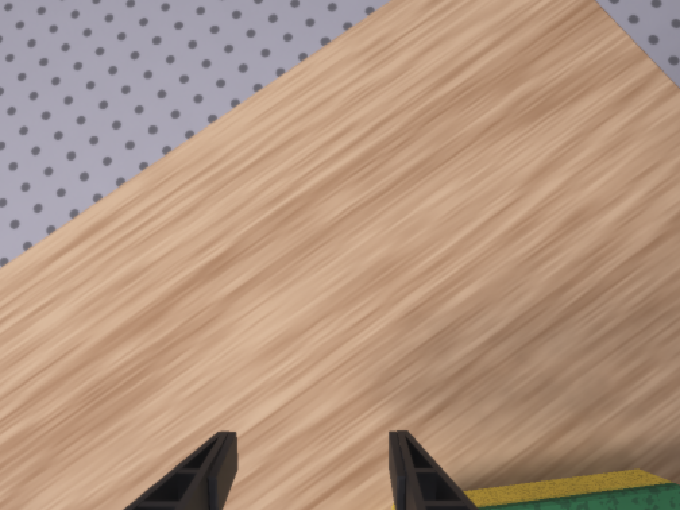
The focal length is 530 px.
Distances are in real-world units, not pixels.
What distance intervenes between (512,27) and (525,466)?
0.189 meters

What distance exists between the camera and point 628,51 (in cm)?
23.6

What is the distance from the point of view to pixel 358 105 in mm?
241

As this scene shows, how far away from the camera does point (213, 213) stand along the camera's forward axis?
9.27 inches

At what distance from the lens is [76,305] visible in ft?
0.760

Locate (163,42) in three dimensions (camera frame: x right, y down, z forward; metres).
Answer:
(-0.362, -0.436, 1.097)

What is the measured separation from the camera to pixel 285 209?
233 mm

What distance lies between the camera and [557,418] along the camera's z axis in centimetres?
20.7

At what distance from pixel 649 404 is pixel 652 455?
0.062ft

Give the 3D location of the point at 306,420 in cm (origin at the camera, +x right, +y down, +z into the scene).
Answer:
(-1.4, 6.7, 21.4)

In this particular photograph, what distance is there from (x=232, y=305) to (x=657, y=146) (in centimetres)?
19.2

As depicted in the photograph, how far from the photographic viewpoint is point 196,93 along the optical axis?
1.067 m

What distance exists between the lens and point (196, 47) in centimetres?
108.8

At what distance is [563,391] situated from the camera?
0.208m

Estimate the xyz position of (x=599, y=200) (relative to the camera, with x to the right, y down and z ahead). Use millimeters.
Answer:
(109, -23, 223)
